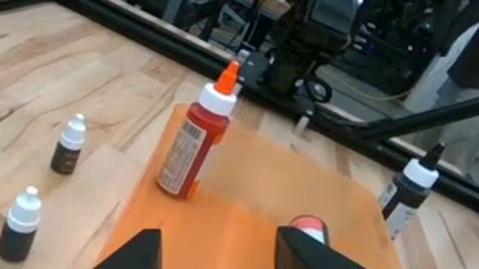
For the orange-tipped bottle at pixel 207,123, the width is 3.1 centimeters.
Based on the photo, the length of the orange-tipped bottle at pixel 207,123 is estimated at 12.2 centimeters.
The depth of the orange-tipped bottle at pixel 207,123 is 38.9 centimeters.
